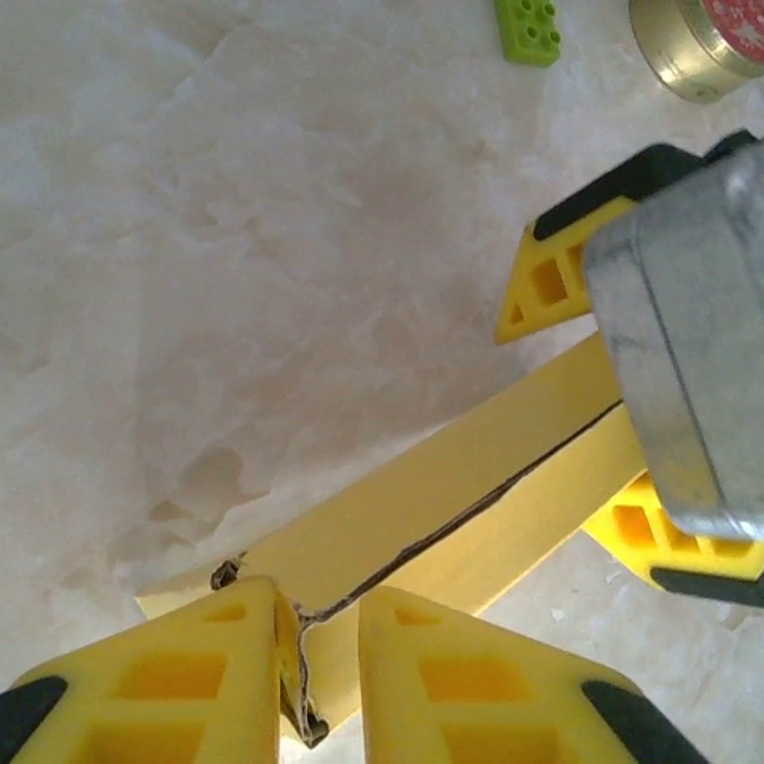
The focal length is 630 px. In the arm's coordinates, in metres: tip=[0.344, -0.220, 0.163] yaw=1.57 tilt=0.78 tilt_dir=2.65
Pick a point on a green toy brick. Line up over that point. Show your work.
Green toy brick: at (530, 40)
Spot straight below the gripper: (316, 612)
Gap right in the picture ~ 0.175 m
Gap up in the picture ~ 0.263 m
Picture right, in the arm's axes = (cos(yaw), sin(yaw)) = (cos(1.57), sin(1.57)) = (0.001, 1.000)
Picture up, in the arm's axes = (-sin(yaw), cos(yaw)) = (-1.000, 0.001)
Move = gap right * picture right + gap up * picture up = 0.175 * (0.001, 1.000) + 0.263 * (-1.000, 0.001) = (-0.263, 0.175) m
New position = tip + move = (0.344, -0.220) + (-0.263, 0.175) = (0.081, -0.045) m
Distance to move = sqrt((-0.263)**2 + 0.175**2) = 0.316 m
Lined up to begin with (within 0.02 m)? 0.316 >= 0.02, so no
